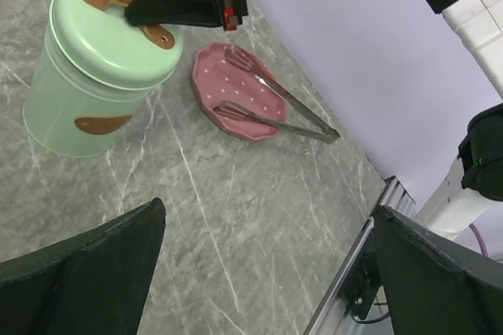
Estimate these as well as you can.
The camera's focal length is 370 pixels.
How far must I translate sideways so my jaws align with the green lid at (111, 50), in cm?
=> left: 13.5cm
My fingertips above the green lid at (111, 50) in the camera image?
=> no
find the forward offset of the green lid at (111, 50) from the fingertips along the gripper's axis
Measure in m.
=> 0.177m
